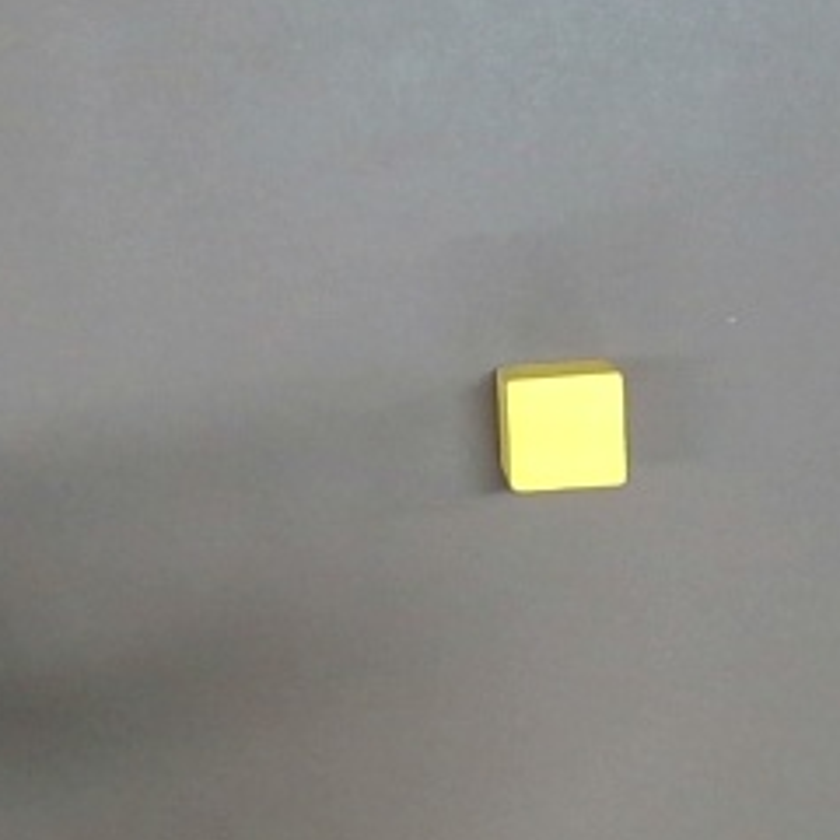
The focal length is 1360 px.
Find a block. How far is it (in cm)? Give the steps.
Location: (565, 428)
Edges: (495, 427), (628, 427)
Span in the image = 628 - 495 = 133 px
Actual span ~ 5.7 cm
Distance = focal length * actual span / span in the image = 1360 * 5.7 / 133 = 58.3 cm
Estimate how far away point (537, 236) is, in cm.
61.1
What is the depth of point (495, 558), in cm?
64.1
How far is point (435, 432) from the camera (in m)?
0.630
